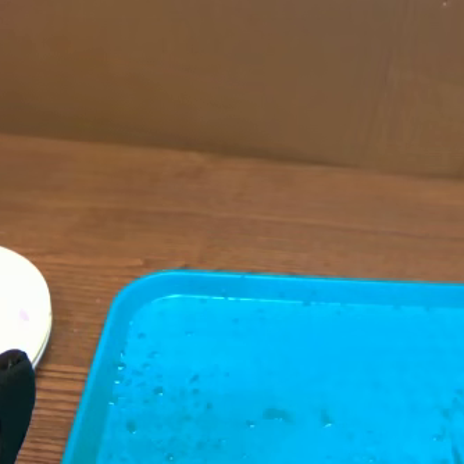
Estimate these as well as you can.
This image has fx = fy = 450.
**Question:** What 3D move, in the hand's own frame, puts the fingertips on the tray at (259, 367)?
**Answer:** Right 0.2 inches, down 5.9 inches and forward 6.1 inches

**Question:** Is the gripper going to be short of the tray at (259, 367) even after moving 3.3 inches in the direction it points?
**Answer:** Yes

